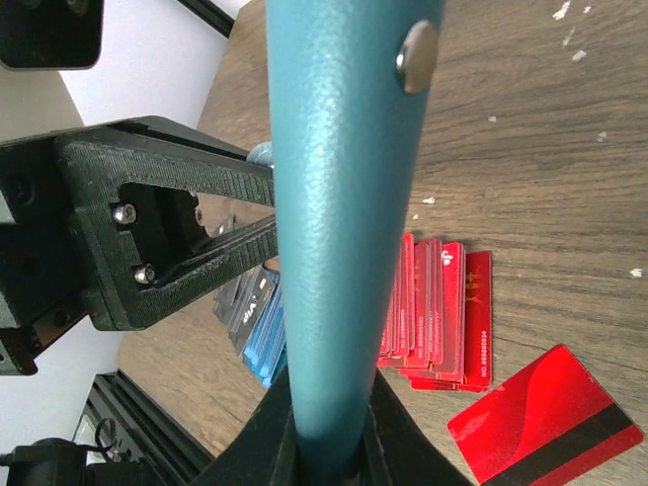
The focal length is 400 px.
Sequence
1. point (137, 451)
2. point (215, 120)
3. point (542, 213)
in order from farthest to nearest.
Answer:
point (215, 120), point (137, 451), point (542, 213)

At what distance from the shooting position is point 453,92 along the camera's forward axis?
32.7 centimetres

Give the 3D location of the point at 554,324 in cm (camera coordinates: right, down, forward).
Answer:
(13.1, 4.6, 22.1)

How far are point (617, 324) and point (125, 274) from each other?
23.0 centimetres

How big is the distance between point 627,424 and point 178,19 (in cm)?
89.0

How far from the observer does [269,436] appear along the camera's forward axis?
0.060 meters

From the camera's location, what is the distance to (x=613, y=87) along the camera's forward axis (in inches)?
9.41

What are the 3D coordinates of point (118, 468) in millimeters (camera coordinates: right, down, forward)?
(-227, 253, 438)

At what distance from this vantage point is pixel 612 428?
0.621 feet

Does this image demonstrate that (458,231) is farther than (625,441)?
Yes

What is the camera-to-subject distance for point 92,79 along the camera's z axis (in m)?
0.671

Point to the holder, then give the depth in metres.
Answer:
[339, 182], 0.040 metres

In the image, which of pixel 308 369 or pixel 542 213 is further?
pixel 542 213

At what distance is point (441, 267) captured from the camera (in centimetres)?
27.1

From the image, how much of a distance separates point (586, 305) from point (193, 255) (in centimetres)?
20.5

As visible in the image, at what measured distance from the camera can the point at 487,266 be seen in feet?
0.841

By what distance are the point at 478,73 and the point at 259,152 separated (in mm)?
254

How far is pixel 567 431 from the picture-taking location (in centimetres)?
20.1
